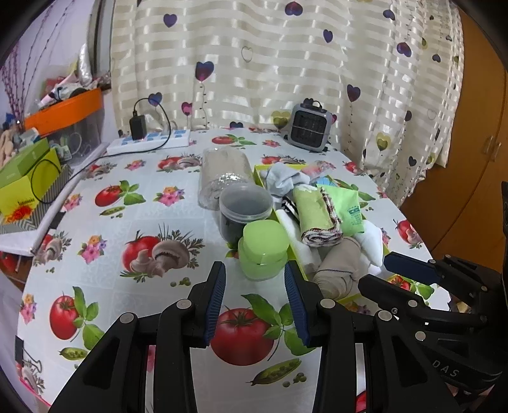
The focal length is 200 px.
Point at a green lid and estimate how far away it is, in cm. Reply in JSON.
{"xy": [265, 238], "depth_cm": 20.5}
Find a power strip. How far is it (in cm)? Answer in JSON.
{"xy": [178, 139], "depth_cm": 47.5}
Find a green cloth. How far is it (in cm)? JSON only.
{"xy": [344, 198], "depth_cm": 30.2}
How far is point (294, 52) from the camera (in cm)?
44.6
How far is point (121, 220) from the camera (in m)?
0.276
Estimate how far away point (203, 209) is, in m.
0.313
